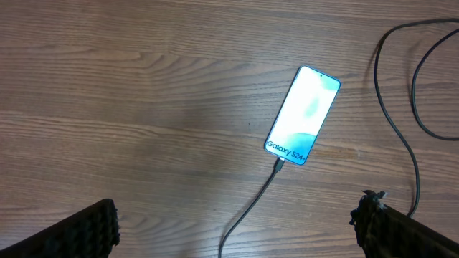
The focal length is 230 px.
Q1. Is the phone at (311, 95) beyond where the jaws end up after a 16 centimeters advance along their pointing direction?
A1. yes

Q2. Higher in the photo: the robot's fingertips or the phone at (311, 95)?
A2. the phone at (311, 95)

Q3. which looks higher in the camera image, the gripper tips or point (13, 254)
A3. the gripper tips

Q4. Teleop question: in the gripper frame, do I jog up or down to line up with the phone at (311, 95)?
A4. down

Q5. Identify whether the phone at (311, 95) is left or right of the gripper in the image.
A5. right

